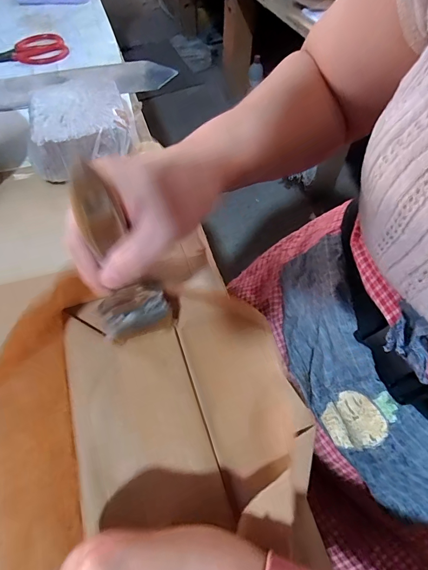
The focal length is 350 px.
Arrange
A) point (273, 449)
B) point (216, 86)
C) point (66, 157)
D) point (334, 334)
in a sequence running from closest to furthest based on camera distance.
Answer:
1. point (273, 449)
2. point (334, 334)
3. point (66, 157)
4. point (216, 86)

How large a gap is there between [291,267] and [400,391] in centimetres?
14.7

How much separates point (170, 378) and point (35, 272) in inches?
7.00

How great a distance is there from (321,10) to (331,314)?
3.505 ft

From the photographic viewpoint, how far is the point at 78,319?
306 mm

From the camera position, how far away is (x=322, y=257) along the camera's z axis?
32.9cm

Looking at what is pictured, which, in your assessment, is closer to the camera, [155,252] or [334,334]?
[155,252]

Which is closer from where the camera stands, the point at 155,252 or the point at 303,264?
the point at 155,252

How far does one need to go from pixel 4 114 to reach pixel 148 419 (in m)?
0.504

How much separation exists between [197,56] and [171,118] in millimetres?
486

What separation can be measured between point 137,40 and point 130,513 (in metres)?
2.435

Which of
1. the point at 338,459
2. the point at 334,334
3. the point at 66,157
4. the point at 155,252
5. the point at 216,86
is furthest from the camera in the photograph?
the point at 216,86

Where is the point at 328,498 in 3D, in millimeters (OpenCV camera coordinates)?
(106, 202, 358)

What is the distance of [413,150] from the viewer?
7.45 inches

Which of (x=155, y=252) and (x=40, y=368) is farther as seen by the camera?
(x=40, y=368)

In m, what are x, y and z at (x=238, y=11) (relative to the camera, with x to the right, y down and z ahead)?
(0.089, -1.059, 1.308)

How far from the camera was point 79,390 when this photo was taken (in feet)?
0.904

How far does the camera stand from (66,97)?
424 millimetres

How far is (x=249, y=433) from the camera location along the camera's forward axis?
0.246 metres

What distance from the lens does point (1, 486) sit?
19.8 centimetres

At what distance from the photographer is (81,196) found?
0.162 metres

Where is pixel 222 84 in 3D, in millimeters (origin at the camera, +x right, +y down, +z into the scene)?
(32, -1046, 1776)

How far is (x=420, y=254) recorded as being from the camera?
0.650 ft
